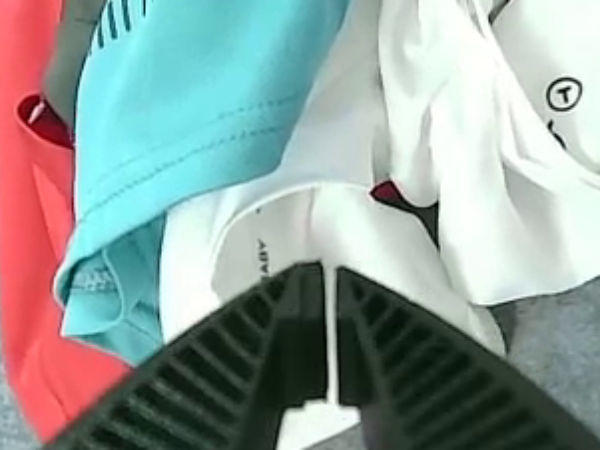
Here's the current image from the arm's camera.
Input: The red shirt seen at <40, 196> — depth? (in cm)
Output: 32.1
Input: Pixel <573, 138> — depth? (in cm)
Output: 25.7
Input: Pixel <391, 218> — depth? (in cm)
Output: 27.3
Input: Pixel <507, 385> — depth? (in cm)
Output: 9.9
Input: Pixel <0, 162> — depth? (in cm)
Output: 33.6
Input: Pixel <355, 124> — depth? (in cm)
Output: 24.7
